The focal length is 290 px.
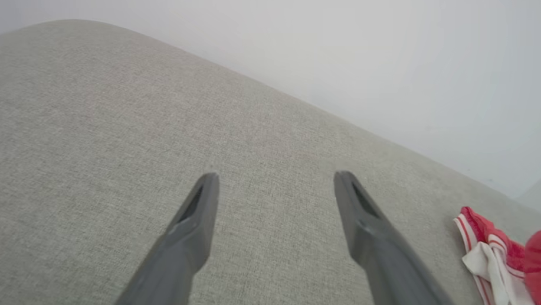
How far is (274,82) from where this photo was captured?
1.948 feet

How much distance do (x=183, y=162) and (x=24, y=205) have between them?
0.340 feet

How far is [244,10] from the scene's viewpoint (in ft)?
1.707

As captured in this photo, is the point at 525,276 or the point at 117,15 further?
the point at 117,15

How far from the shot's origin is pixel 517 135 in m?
0.616

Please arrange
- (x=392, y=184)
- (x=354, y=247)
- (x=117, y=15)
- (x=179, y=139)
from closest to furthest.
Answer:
(x=354, y=247)
(x=179, y=139)
(x=392, y=184)
(x=117, y=15)

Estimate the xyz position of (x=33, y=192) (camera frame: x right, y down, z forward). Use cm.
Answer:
(-14.9, 2.5, 18.2)

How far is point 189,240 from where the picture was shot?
72 mm

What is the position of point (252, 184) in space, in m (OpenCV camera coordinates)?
(-0.015, 0.027, 0.249)

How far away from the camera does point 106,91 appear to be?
28.1cm

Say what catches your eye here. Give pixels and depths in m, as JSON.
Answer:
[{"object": "garment", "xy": [498, 264], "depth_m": 0.242}]

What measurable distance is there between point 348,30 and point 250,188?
0.415m

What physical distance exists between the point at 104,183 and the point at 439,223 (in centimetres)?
30.8

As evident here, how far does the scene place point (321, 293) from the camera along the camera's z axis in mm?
199

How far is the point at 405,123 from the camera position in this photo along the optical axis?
62.5 centimetres

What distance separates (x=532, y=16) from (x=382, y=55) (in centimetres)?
26.7

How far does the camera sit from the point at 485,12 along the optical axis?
47.9 centimetres

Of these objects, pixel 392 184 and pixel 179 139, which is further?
pixel 392 184
